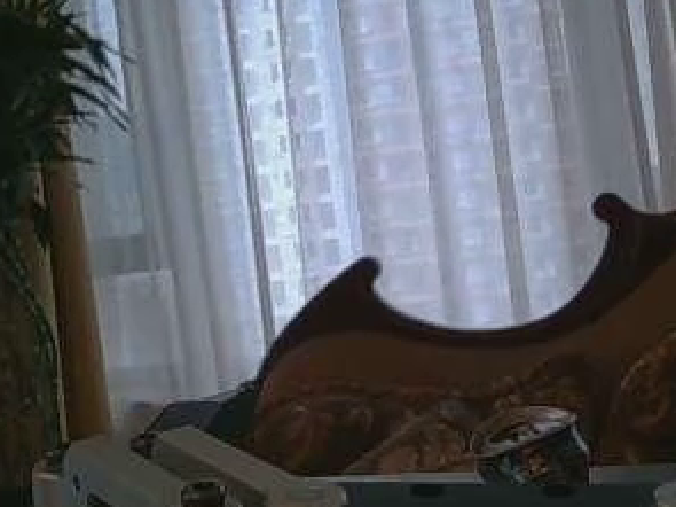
The spot at pixel 640,69 is farther from the camera than the spot at pixel 670,446 by 84cm.
As the crow flies, the spot at pixel 569,175 to the spot at pixel 583,143 is 10cm.
The can @ 530,446 lies at roughly 42cm from the camera.
distance from the spot at pixel 486,33 to the spot at pixel 138,361 is roughly 150cm
Taking depth into account, the can @ 530,446 and the spot at pixel 640,69 are 212cm apart.
The spot at pixel 138,361 lies at roughly 296cm from the camera.
